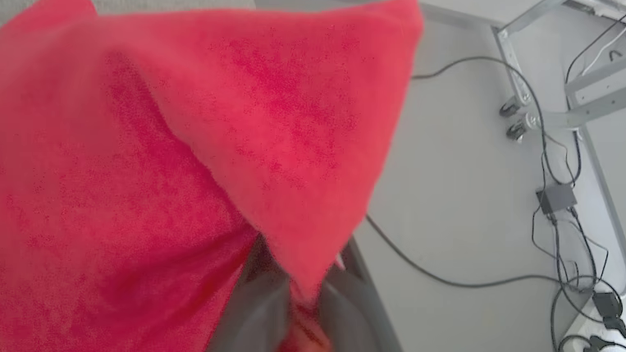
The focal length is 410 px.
measured depth of the point at (624, 106): 783 millimetres
the point at (539, 346) / the point at (468, 156) distance: 365 millimetres
depth to the point at (619, 172): 834 millimetres
depth to the point at (539, 346): 774 millimetres
the point at (559, 115) z-depth: 892 millimetres
sensor-to-point at (468, 156) distance: 824 millimetres
3D dist the point at (624, 106) to the point at (537, 312): 422 millimetres
sensor-to-point at (537, 312) distance: 795 millimetres
